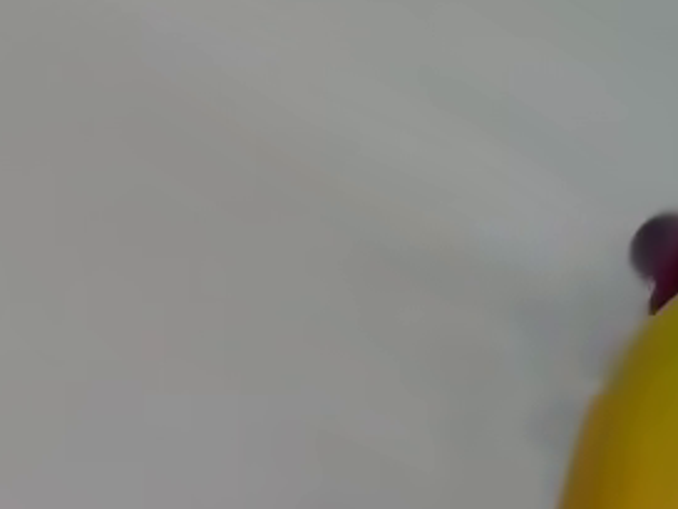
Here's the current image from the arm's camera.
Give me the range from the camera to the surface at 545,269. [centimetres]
41.4 cm

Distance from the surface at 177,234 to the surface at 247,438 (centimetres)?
7.7 cm

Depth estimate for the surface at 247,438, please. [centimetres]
36.5 cm

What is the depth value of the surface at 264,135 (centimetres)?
45.4 cm

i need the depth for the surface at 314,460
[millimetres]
360 mm

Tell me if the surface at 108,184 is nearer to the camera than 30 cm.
No

